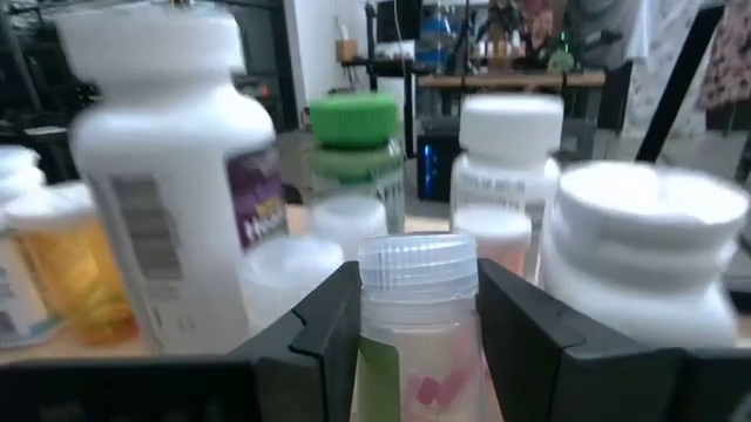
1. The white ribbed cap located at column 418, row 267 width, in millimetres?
approximately 17 millimetres
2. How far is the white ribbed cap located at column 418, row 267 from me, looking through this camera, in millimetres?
approximately 94 millimetres
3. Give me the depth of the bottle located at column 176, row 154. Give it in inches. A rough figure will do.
approximately 4 inches
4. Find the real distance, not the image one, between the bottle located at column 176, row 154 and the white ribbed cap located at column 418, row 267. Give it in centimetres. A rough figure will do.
approximately 8 centimetres
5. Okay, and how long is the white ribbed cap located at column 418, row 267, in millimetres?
approximately 30 millimetres
